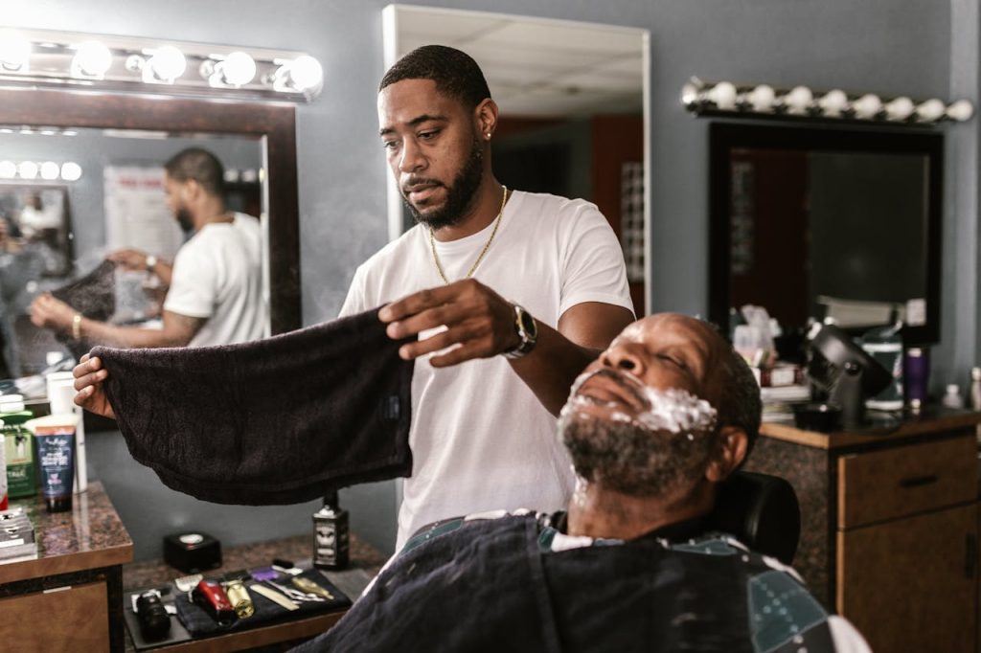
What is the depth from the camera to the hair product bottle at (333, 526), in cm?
218.2
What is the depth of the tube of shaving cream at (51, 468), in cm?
193.4
